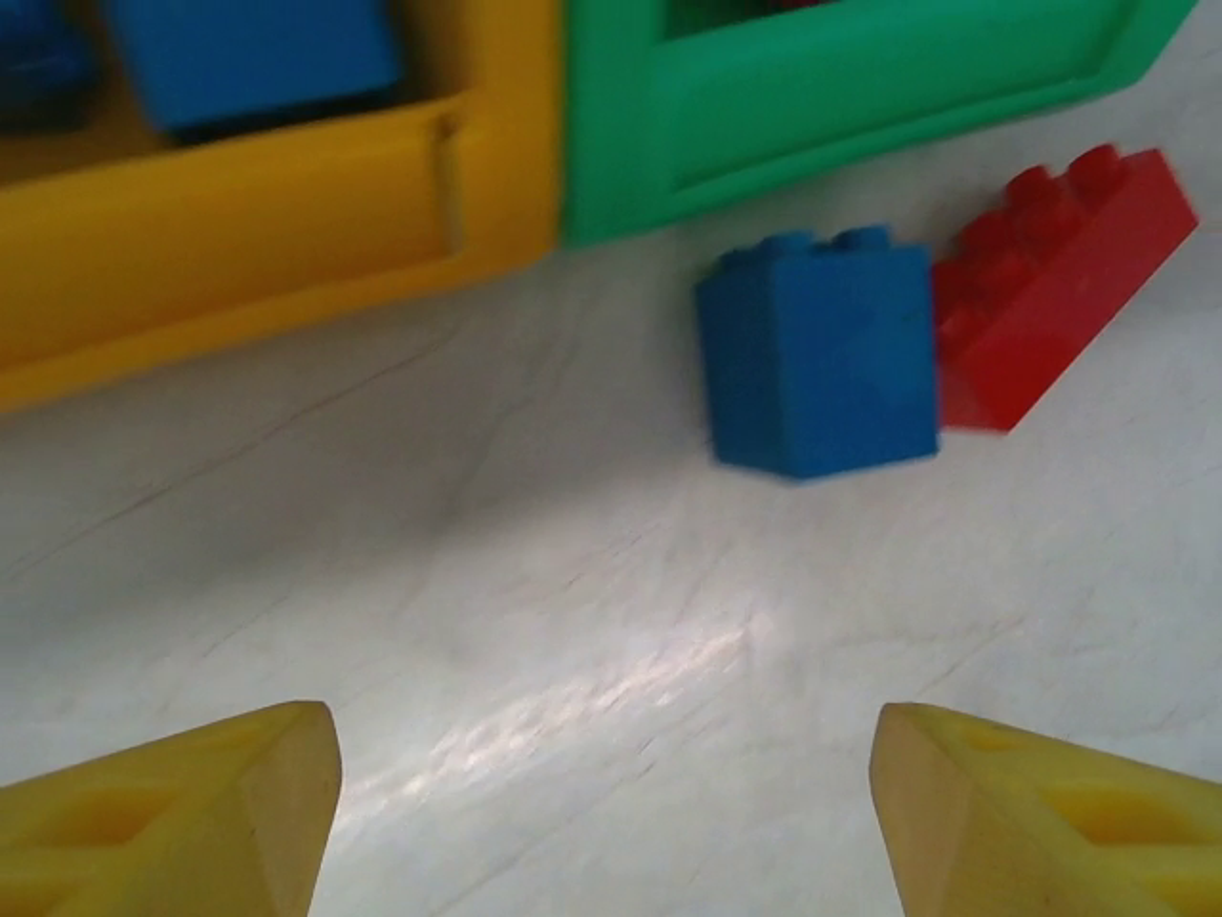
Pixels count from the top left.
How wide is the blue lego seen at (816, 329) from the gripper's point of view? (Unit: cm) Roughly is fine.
4 centimetres

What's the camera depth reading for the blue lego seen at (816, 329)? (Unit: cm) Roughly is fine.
13 centimetres

